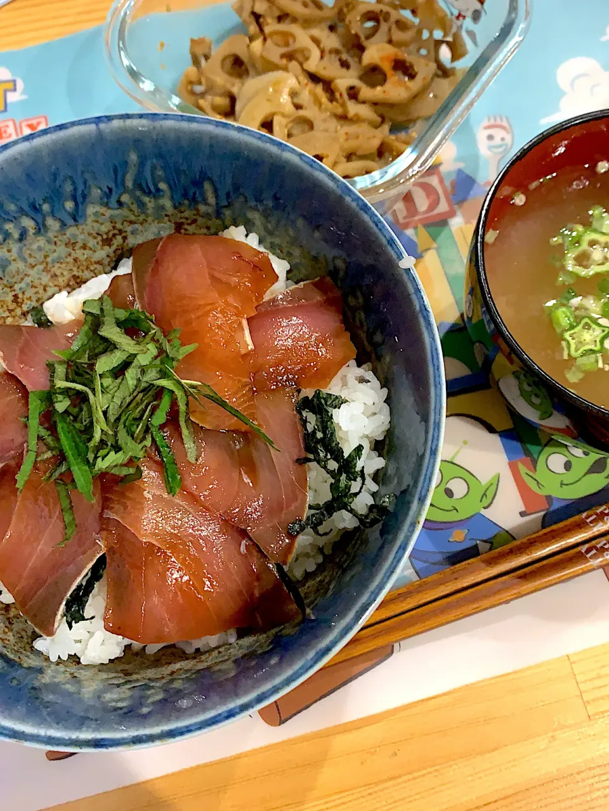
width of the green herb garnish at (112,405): 4.6 cm.
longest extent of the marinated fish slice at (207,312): 5.5 cm.
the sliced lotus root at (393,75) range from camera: 28.4 cm.
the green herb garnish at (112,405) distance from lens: 20.2 cm.
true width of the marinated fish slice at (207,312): 3.4 cm.
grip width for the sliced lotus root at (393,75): 2.7 cm.
